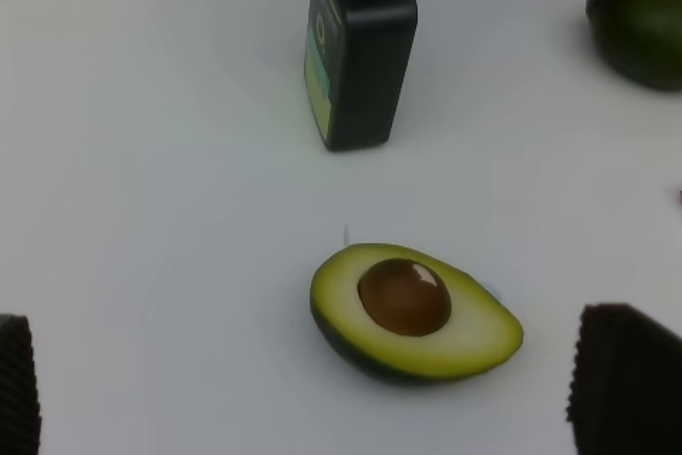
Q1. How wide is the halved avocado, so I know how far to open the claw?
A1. about 5.7 centimetres

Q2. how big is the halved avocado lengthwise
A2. about 8.6 centimetres

